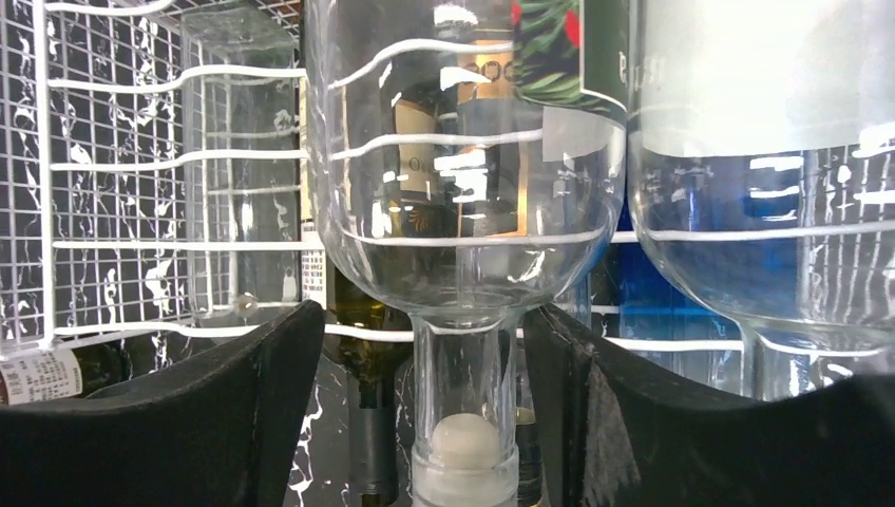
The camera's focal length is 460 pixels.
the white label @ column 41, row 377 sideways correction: 278 millimeters to the left
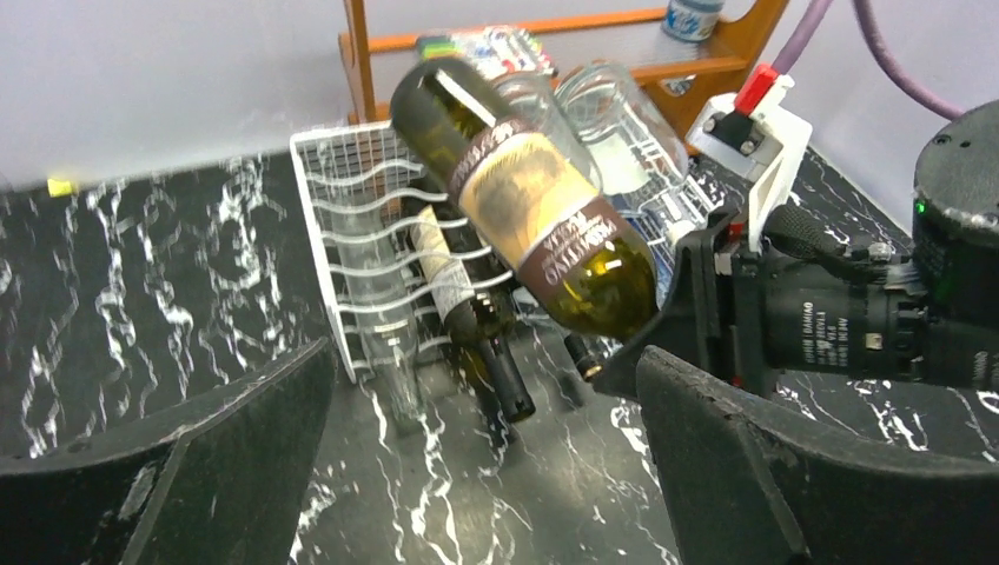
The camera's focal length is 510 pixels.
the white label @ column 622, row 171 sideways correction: 134 millimeters to the right
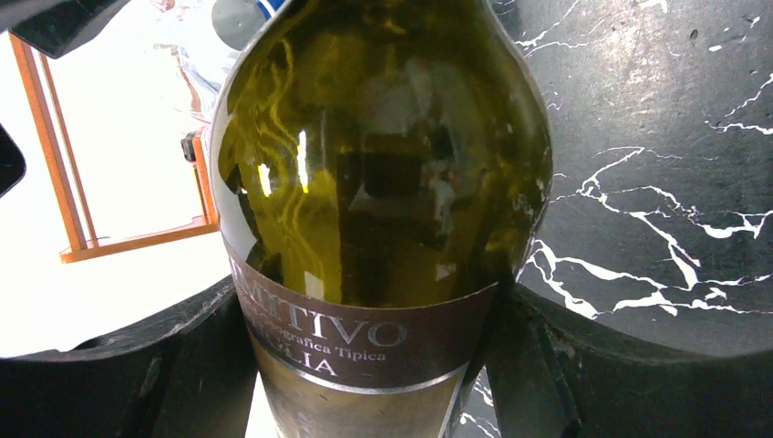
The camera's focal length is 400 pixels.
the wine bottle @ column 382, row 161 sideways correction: 3 millimeters to the right
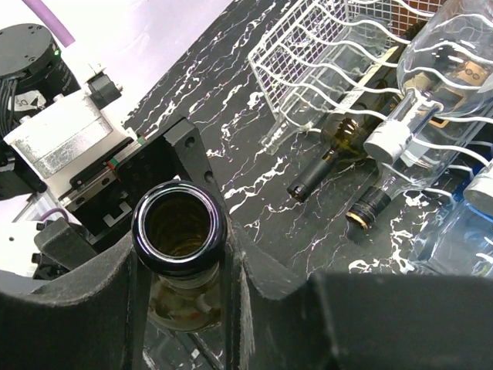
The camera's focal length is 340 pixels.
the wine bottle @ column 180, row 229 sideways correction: 3 millimeters to the left
